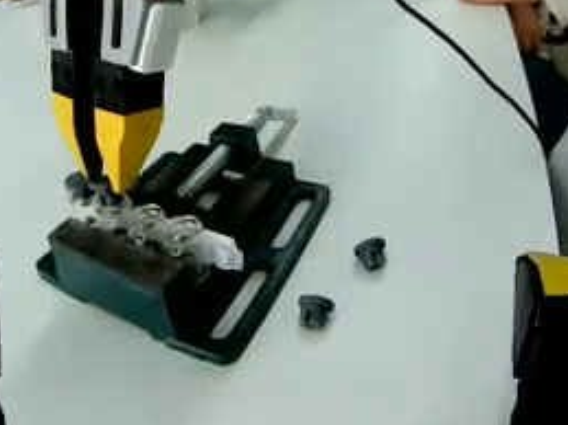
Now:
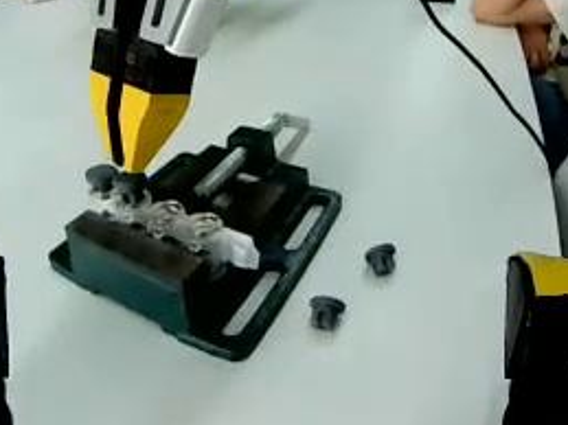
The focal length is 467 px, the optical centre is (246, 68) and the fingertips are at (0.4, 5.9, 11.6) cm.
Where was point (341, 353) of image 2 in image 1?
[333, 352]
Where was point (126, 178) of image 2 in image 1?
[105, 184]
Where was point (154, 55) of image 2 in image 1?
[120, 77]
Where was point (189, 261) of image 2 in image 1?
[170, 266]
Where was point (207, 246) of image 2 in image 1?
[189, 249]
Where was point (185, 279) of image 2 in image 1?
[165, 285]
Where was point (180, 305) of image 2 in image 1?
[163, 311]
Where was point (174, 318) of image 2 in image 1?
[159, 324]
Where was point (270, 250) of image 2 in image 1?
[257, 249]
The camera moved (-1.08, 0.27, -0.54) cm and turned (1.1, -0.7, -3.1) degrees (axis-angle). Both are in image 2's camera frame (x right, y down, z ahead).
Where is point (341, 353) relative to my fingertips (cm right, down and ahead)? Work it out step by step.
Same point in image 1: (333, 352)
Lens distortion: too large to triangulate
Depth by eye ≈ 19.5 cm
Right of the camera ≈ 4.6 cm
Down from the camera ≈ 14.0 cm
Offset = (right, down, depth) - fingertips = (4.6, 14.0, 19.5) - (0.4, 5.9, 11.6) = (4.2, 8.1, 7.9) cm
Is that point where the fingertips would close? no
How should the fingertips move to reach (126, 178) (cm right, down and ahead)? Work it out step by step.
Same point in image 1: (105, 184)
Lens distortion: too large to triangulate
Depth by eye ≈ 23.7 cm
Right of the camera ≈ -6.4 cm
Down from the camera ≈ 5.8 cm
Offset = (right, down, depth) - fingertips = (-6.4, 5.8, 23.7) - (0.4, 5.9, 11.6) = (-6.8, -0.1, 12.1) cm
Is that point where the fingertips would close? no
